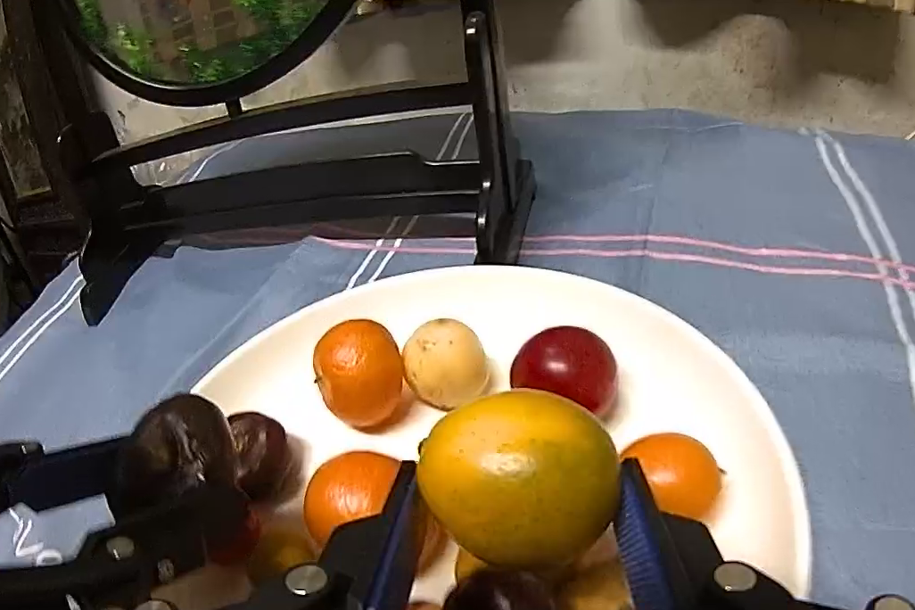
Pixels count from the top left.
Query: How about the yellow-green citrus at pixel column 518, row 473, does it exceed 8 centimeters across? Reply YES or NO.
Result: NO
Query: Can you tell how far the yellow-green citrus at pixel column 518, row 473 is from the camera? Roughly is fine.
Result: I'd estimate 10 centimeters.
